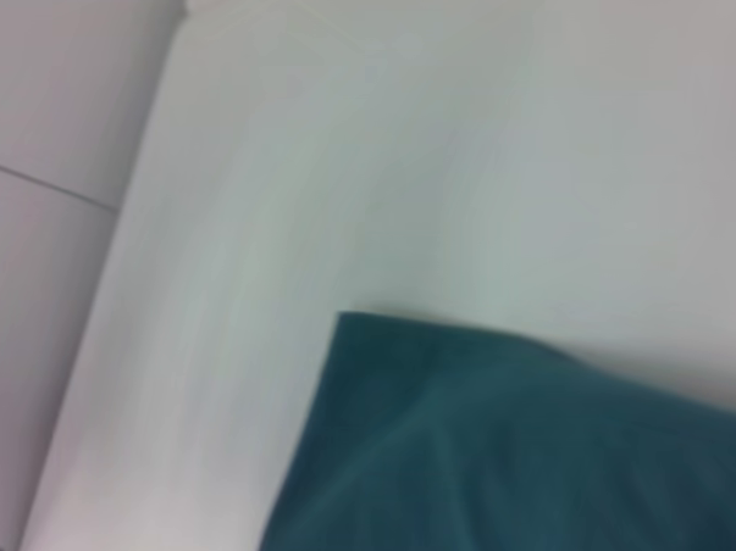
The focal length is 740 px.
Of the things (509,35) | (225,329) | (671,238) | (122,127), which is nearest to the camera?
(671,238)

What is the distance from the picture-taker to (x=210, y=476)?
0.49m

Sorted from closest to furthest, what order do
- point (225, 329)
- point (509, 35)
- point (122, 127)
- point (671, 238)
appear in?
1. point (671, 238)
2. point (509, 35)
3. point (225, 329)
4. point (122, 127)

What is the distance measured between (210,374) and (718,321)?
0.37m

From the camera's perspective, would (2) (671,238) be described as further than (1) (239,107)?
No

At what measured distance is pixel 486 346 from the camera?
13.12 inches

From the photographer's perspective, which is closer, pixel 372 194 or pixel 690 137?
pixel 690 137

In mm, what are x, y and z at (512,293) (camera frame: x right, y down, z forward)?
(66, 8, 340)

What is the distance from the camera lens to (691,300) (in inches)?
10.76

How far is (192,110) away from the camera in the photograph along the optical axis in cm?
72.1

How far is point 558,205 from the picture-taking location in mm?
334

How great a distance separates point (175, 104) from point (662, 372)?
60.8cm

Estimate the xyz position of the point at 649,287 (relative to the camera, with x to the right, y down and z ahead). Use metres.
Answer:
(0.109, 0.005, 0.288)

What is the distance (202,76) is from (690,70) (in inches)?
20.73

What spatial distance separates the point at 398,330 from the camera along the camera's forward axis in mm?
379

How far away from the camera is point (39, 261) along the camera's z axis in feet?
2.94

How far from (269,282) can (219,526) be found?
0.16 metres

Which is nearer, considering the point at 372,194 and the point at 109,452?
the point at 372,194

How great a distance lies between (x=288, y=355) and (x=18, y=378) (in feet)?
1.90

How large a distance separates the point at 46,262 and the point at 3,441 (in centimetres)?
22.1

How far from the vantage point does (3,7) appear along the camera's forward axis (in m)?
0.82

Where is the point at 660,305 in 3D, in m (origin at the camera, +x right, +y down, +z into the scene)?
(0.111, 0.011, 0.282)

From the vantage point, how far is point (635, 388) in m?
0.27
